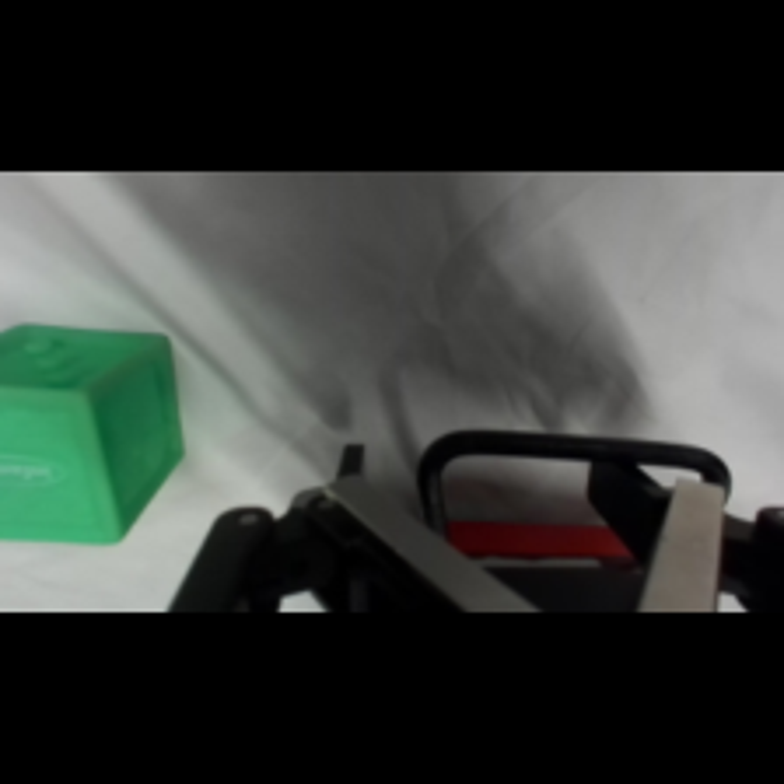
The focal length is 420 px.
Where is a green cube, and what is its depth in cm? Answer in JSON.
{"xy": [78, 435], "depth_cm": 12.0}
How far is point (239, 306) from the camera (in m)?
0.153
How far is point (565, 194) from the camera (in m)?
0.139
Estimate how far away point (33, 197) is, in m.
0.139
